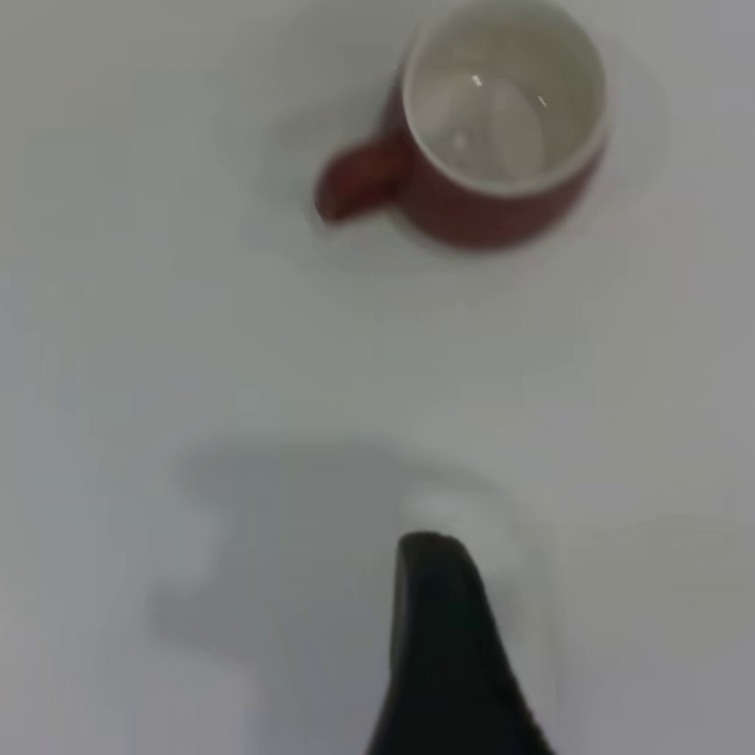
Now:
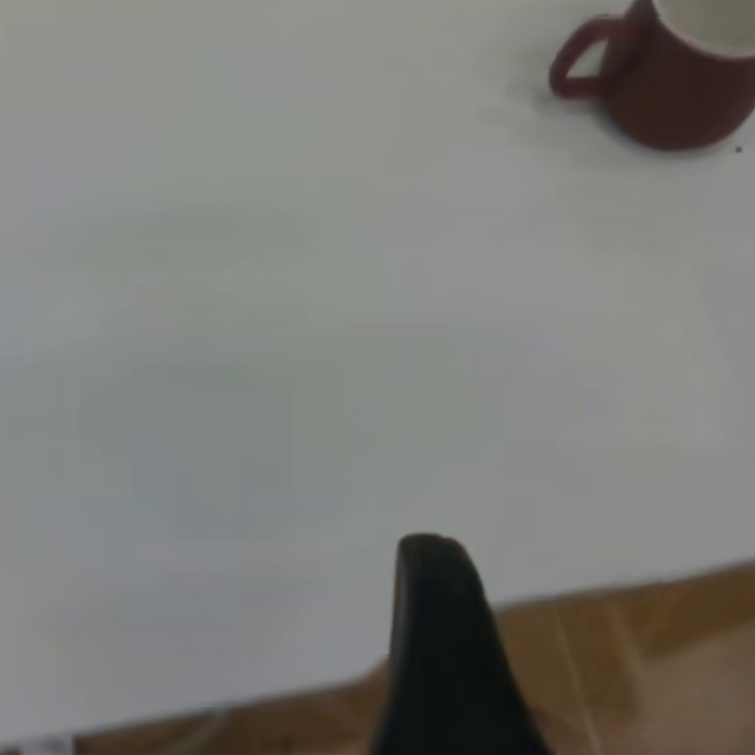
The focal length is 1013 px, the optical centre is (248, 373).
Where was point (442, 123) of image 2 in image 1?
[713, 237]
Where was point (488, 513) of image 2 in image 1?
out of view
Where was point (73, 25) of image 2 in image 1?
[205, 126]
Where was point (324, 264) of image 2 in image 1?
[562, 456]
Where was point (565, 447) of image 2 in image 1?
out of view
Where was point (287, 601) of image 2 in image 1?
out of view
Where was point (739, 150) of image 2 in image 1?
out of view
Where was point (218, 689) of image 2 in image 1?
out of view
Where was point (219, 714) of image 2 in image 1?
out of view
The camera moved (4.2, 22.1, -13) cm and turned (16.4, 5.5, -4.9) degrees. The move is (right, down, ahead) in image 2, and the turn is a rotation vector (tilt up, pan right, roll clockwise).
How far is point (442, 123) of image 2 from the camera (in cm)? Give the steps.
In image 1: (713, 237)
Lens distortion: small
Without the rotation = (713, 237) rotated by (-16.4, -5.5, 4.9) degrees = (600, 564)
Disparity in y = 564 - 123 = 441 px
Pixels from centre = 564 - 373 = 191 px
Depth = (focal length · move down - pixels from centre · move ahead) / disparity = (1013 · 22.1 - 191 · (-13)) / 441 = (22387.3 - (-2483)) / 441 = 24870.3 / 441 = 56.4 cm
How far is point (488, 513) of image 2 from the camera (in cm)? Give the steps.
In image 1: out of view, so can't triangulate
Depth by eye ≈ 48.7 cm
